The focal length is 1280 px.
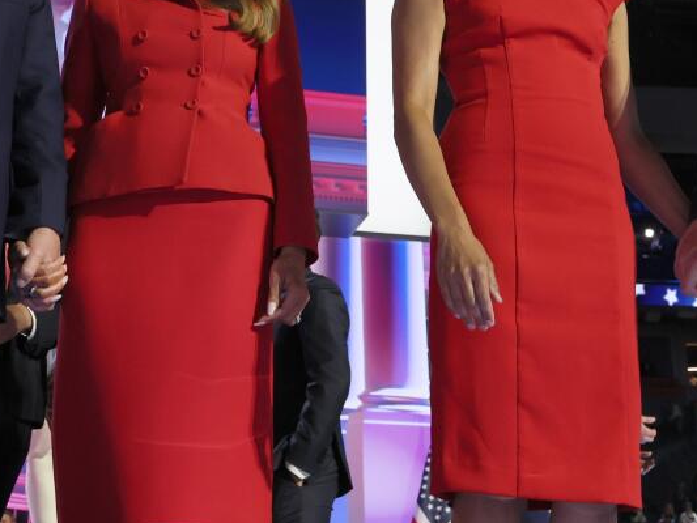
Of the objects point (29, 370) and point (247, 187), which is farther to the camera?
point (29, 370)

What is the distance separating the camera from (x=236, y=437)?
248 centimetres

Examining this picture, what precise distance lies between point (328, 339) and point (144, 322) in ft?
5.17

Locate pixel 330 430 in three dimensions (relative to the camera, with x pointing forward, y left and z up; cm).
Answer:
(403, 5, -53)

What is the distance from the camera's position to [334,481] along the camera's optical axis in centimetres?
415

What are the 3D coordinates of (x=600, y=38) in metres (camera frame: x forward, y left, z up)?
(2.63, -0.53, 0.47)

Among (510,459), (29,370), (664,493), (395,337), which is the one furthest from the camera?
(664,493)

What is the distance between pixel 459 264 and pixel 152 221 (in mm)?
634

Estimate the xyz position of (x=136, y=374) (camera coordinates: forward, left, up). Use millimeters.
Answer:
(2452, 397, -212)

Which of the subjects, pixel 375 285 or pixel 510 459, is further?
pixel 375 285

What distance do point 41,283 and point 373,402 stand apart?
4926 mm

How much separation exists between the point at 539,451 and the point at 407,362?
5034mm

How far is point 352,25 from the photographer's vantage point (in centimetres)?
686

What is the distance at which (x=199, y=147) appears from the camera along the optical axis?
256cm

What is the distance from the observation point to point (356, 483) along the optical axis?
7.03 meters

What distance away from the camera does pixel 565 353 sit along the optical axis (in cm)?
237

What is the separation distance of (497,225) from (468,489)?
499mm

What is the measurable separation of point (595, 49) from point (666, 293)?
22.2m

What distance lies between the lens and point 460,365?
7.75 ft

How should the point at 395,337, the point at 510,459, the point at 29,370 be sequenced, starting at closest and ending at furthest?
1. the point at 510,459
2. the point at 29,370
3. the point at 395,337

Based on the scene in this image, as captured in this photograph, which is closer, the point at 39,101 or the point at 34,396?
the point at 39,101

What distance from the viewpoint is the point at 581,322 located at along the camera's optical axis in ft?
7.85

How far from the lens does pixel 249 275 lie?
8.43 ft
